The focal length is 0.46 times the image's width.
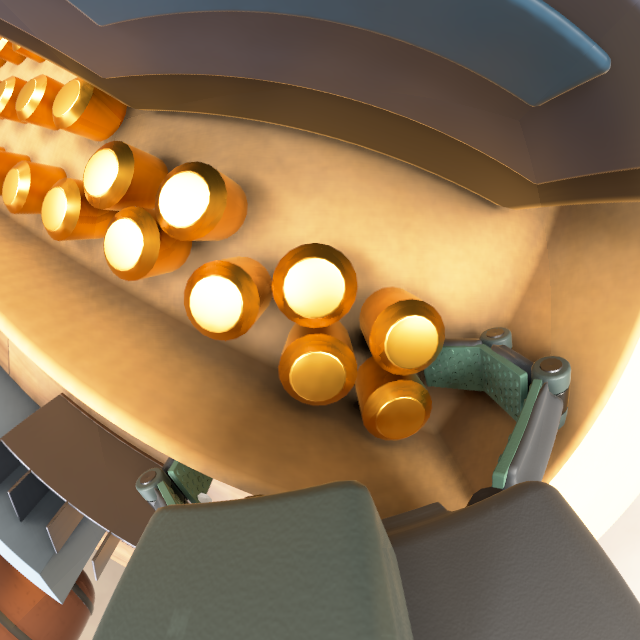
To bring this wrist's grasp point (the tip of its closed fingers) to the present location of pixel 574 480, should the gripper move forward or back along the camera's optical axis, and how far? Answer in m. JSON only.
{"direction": "forward", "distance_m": 0.035}

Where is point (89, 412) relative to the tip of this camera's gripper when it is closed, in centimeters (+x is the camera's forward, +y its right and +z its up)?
(1.4, -19.7, -4.2)

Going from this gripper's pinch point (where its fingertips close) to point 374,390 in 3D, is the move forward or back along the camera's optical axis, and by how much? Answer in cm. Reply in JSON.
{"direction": "back", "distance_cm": 4.9}

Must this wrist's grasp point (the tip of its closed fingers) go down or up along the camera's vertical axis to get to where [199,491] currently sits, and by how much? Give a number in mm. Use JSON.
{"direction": "down", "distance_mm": 45}

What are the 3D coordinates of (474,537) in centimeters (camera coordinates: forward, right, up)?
(3.2, 2.3, -3.3)

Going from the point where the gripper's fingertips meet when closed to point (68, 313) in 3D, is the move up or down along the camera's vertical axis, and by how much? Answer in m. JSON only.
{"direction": "up", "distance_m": 0.037}

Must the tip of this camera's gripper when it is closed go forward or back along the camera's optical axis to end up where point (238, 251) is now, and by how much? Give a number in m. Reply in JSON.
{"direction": "back", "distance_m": 0.033}

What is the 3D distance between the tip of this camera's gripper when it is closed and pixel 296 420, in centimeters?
5.8

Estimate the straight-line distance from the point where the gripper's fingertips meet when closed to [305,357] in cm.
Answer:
6.4

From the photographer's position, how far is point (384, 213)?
0.131m

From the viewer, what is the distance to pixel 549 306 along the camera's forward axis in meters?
0.113

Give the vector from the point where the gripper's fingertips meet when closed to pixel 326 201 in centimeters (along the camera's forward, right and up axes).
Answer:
(-3.9, -0.3, 9.0)

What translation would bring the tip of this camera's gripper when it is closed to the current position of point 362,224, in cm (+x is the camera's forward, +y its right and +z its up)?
(-3.6, 1.4, 8.0)

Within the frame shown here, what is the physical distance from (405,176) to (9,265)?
7.98 inches

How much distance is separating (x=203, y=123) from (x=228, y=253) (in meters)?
0.071

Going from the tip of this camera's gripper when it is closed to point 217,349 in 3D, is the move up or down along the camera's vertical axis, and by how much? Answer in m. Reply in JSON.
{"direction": "up", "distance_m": 0.021}

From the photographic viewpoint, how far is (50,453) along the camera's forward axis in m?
0.129

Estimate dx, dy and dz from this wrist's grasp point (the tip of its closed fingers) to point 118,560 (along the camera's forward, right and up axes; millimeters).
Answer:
(88, -303, -320)

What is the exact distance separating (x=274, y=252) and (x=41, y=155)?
192 mm

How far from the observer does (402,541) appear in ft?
0.121
